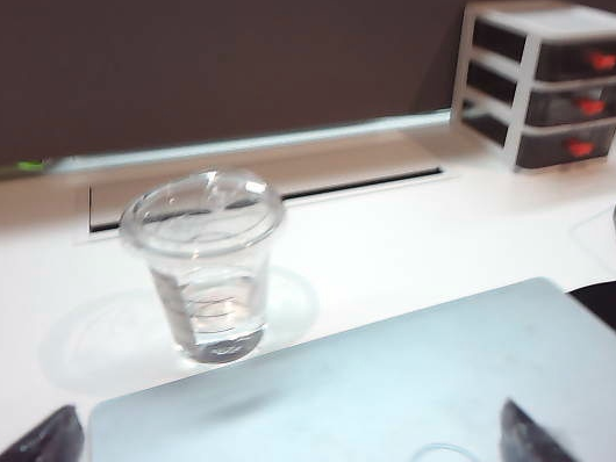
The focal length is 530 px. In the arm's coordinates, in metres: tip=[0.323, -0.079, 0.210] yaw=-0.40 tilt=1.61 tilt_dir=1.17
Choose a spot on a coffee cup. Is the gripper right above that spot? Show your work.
Coffee cup: pixel (205, 264)
Going straight down, the gripper lands: below the picture
Gap right in the picture ≈ -0.067 m
Gap up in the picture ≈ 0.177 m
Picture right, in the arm's axes = (cos(yaw), sin(yaw)) = (cos(-0.40), sin(-0.40)) = (0.921, -0.389)
Picture up, in the arm's axes = (-sin(yaw), cos(yaw)) = (0.389, 0.921)
Move = gap right × picture right + gap up × picture up = -0.067 × (0.921, -0.389) + 0.177 × (0.389, 0.921) = (0.007, 0.189) m
Target = tip + move = (0.323, -0.079) + (0.007, 0.189) = (0.330, 0.110) m
Distance to move = √(0.007² + 0.189²) = 0.189 m
Lined up (within 0.02 m)? 0.189 ≥ 0.02, so no
